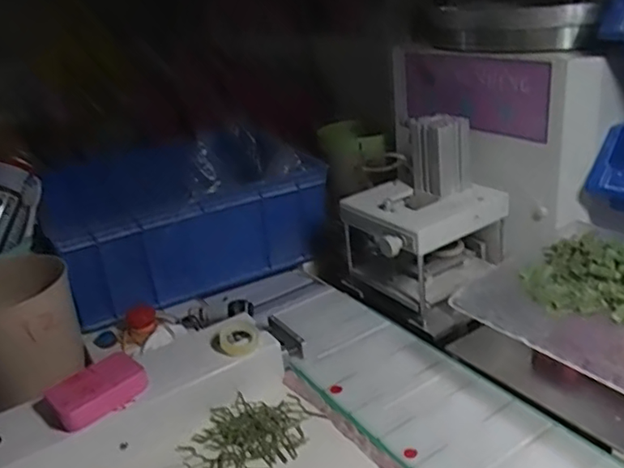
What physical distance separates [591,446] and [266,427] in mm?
252

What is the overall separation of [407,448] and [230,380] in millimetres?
166

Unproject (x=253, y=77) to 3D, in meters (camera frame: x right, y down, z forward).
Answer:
(-0.157, -0.419, 1.560)

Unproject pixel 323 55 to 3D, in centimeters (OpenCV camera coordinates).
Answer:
(2.6, -39.8, 129.8)

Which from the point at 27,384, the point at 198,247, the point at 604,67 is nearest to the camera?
the point at 604,67

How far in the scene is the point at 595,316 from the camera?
0.413 metres

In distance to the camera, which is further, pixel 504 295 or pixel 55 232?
pixel 55 232

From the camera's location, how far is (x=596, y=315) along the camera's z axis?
0.413m

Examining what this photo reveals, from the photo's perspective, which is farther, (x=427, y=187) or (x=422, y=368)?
(x=427, y=187)

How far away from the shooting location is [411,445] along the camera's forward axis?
1.462ft

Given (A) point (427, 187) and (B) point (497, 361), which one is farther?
(A) point (427, 187)

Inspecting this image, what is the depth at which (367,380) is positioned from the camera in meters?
0.527

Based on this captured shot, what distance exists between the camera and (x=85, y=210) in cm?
62.1

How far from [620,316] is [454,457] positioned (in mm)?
156

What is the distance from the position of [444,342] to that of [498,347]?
0.051 meters

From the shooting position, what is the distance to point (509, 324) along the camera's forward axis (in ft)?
1.418

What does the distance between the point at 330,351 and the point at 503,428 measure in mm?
181

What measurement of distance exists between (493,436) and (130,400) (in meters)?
0.291

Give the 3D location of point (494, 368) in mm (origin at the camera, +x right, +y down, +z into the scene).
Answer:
(169, 125, 539)

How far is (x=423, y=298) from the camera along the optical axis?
23.10 inches

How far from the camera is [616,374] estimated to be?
0.368 meters

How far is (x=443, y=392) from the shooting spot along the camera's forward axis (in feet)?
1.635

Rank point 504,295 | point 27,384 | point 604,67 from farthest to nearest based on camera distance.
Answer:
point 27,384 → point 604,67 → point 504,295
